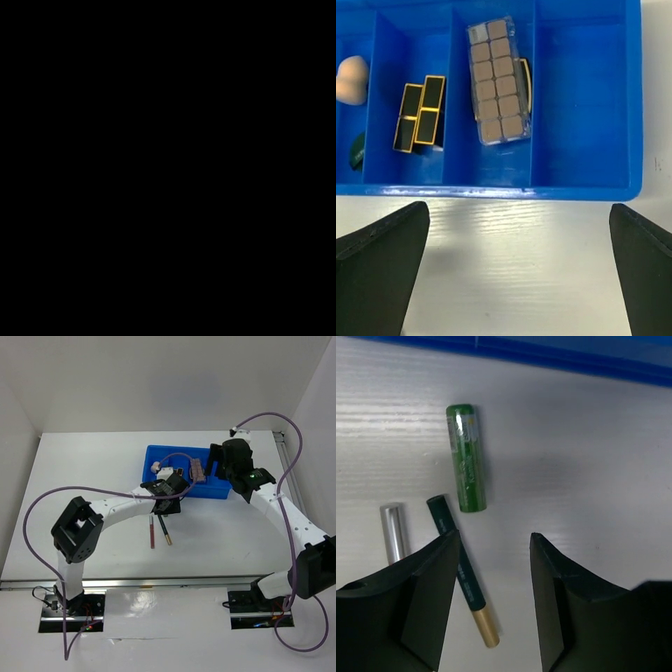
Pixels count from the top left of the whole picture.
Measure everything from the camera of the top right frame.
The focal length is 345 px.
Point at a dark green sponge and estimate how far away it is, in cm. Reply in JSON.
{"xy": [357, 149], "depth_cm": 38.3}
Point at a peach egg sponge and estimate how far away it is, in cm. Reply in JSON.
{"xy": [350, 81], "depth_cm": 37.0}
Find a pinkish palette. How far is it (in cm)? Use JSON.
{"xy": [497, 81], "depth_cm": 34.1}
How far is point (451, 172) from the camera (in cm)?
32.8
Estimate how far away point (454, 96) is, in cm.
33.5
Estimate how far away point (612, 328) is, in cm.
33.3
